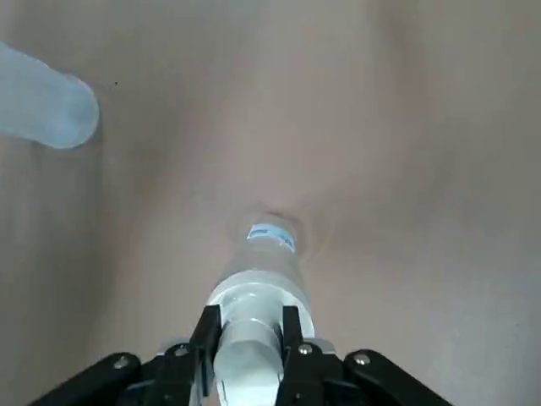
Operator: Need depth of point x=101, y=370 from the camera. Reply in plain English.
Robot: Measured from the camera, point x=101, y=370 is 0.098 m away.
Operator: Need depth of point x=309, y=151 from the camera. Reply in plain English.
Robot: Measured from the camera, point x=309, y=151 is 0.392 m away.
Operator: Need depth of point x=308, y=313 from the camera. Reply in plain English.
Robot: Measured from the camera, point x=308, y=313 is 0.166 m away.
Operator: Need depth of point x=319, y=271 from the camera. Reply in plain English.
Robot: Measured from the camera, point x=319, y=271 is 0.397 m away.
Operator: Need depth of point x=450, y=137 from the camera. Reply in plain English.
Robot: Measured from the camera, point x=450, y=137 is 0.387 m away.
